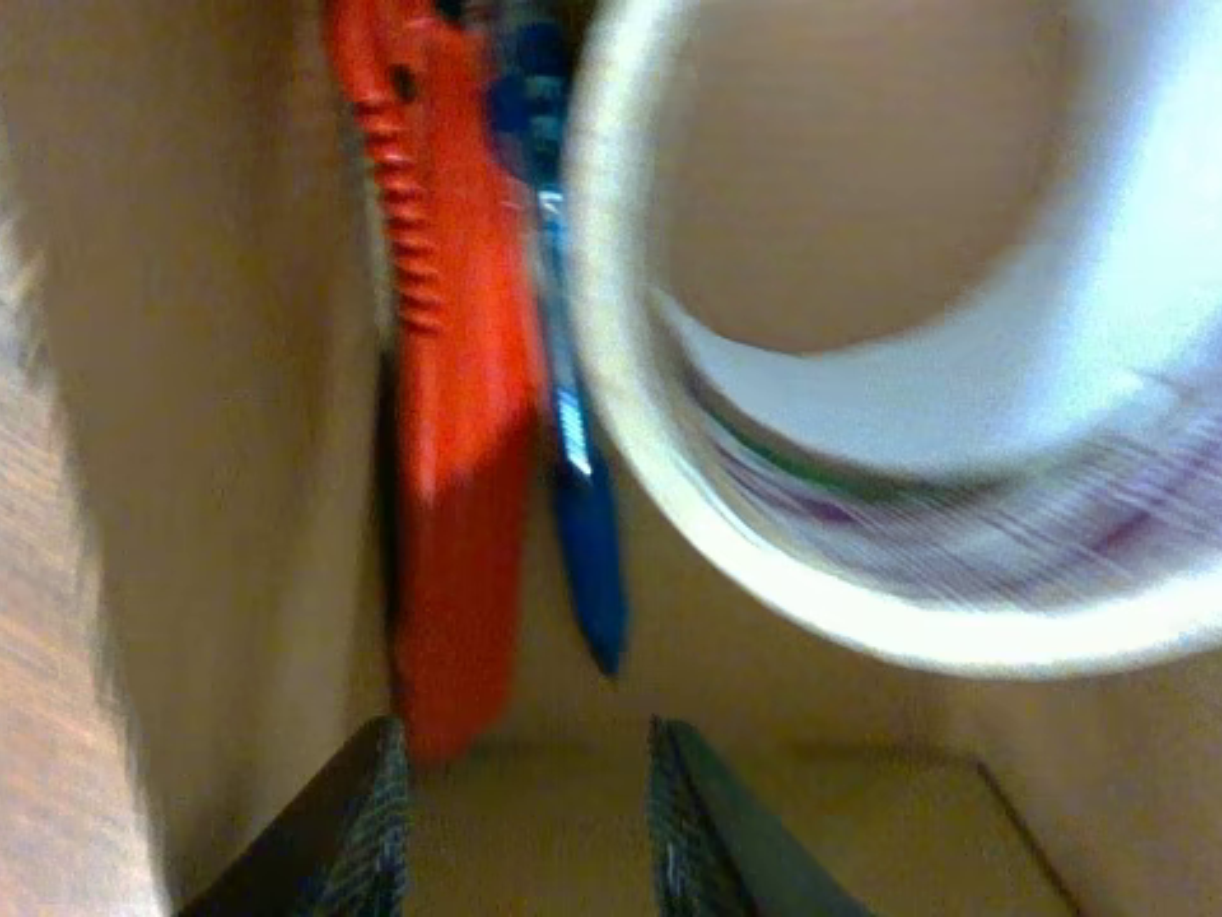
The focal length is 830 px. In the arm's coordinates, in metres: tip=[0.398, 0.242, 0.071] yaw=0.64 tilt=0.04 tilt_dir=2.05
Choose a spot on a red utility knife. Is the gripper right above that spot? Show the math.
Red utility knife: pixel (411, 59)
Where the gripper would land: (529, 503)
Offset right in the picture: about -0.017 m
Offset up in the picture: about 0.075 m
Picture right, in the arm's axes = (cos(yaw), sin(yaw)) = (cos(0.64), sin(0.64)) = (0.802, 0.597)
Picture up, in the arm's axes = (-sin(yaw), cos(yaw)) = (-0.597, 0.802)
Move = offset right * picture right + offset up * picture up = -0.017 * (0.802, 0.597) + 0.075 * (-0.597, 0.802) = (-0.058, 0.050) m
Target = tip + move = (0.398, 0.242) + (-0.058, 0.050) = (0.340, 0.292) m
Distance to move = sqrt((-0.058)^2 + 0.050^2) = 0.077 m
Lined up (within 0.02 m)? 0.077 >= 0.02, so no
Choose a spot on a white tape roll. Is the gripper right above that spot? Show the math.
White tape roll: pixel (1157, 538)
Where the gripper would land: (529, 503)
Offset right in the picture: about 0.069 m
Offset up in the picture: about 0.024 m (measured in the arm's xy plane; from this camera angle, the point appears below the landing spot)
Picture right, in the arm's axes = (cos(yaw), sin(yaw)) = (cos(0.64), sin(0.64)) = (0.802, 0.597)
Picture up, in the arm's axes = (-sin(yaw), cos(yaw)) = (-0.597, 0.802)
Move = offset right * picture right + offset up * picture up = 0.069 * (0.802, 0.597) + 0.024 * (-0.597, 0.802) = (0.041, 0.060) m
Target = tip + move = (0.398, 0.242) + (0.041, 0.060) = (0.439, 0.302) m
Distance to move = sqrt(0.041^2 + 0.060^2) = 0.073 m
Lined up (within 0.02 m)? 0.073 >= 0.02, so no
